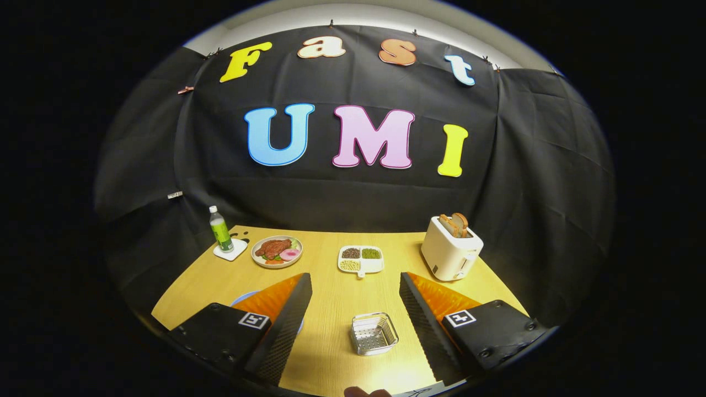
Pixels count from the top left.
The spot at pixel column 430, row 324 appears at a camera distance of seven centimetres.
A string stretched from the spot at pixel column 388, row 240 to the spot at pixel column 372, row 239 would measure seven centimetres.
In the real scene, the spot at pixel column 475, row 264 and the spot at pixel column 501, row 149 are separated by seventy-nine centimetres, point to point.
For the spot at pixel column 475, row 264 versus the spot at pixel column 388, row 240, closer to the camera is the spot at pixel column 475, row 264.
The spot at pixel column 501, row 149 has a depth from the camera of seventy-seven centimetres.
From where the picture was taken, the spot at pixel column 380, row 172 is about eighty centimetres away.
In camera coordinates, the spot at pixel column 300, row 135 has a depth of seventy-one centimetres.
